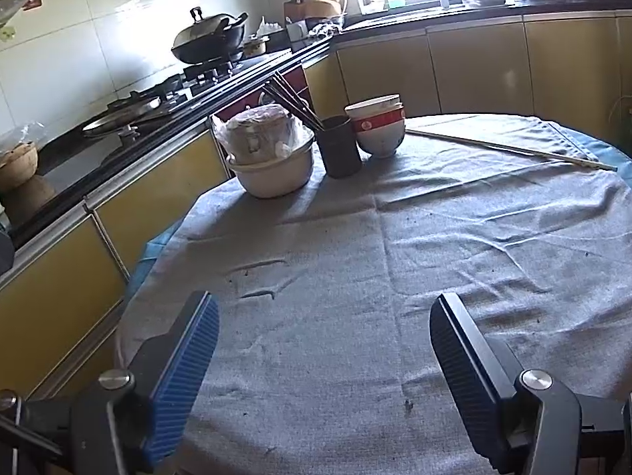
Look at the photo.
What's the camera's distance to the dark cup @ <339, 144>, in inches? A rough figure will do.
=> 32 inches
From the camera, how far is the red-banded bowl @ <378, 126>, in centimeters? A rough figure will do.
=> 80 centimeters
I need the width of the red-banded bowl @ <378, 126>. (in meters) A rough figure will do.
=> 0.10 meters
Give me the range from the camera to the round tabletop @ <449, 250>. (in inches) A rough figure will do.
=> 21 inches
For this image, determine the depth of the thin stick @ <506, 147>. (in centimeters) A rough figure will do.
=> 73 centimeters
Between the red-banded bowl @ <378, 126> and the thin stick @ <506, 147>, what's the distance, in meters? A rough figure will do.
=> 0.25 meters
